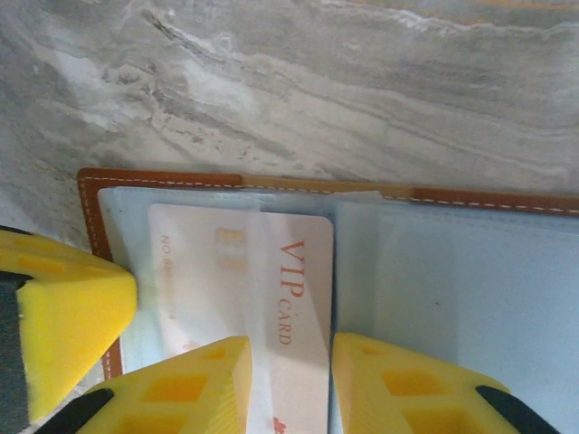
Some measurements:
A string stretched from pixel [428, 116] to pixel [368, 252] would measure 3.4cm.
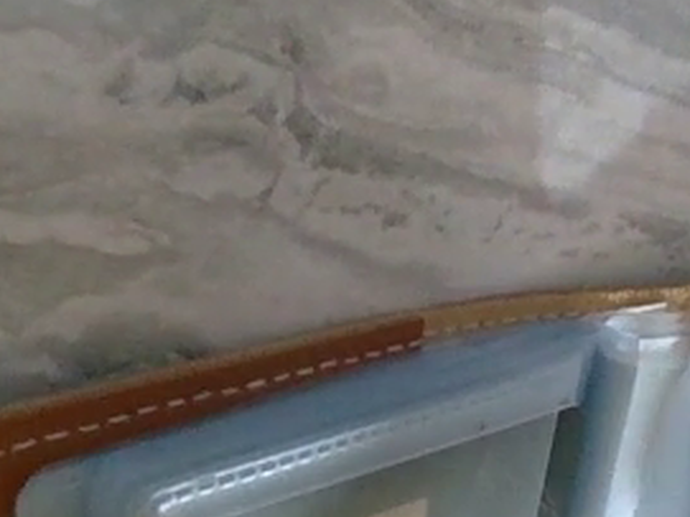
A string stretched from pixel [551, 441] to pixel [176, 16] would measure 6.6cm.
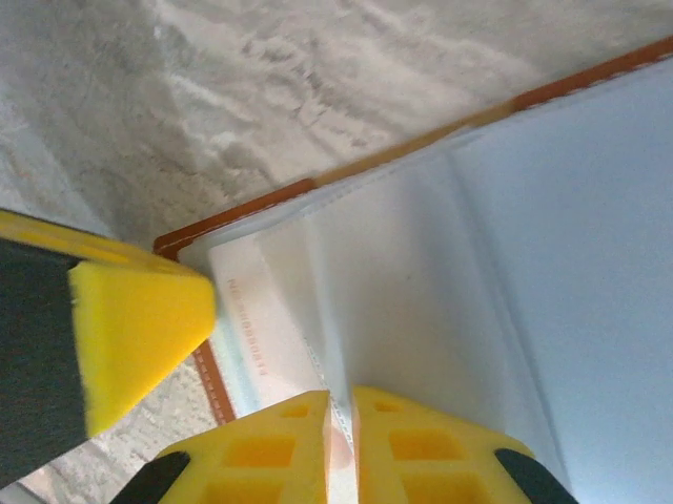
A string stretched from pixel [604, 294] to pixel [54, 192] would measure 16.1cm.
